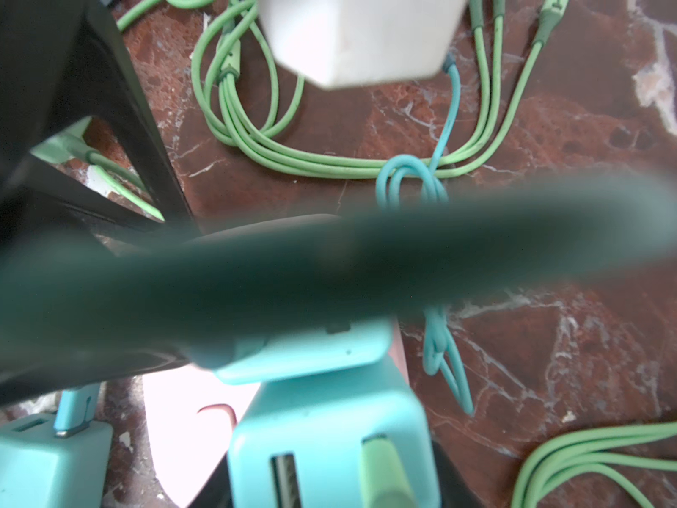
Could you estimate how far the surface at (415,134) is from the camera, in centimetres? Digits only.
15.1
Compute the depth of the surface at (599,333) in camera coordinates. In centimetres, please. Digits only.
14.0
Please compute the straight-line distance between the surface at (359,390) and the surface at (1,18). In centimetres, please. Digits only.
8.8
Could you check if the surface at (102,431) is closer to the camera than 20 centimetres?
yep
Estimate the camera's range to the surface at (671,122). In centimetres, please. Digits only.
15.4
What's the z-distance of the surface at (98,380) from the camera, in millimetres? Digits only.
79
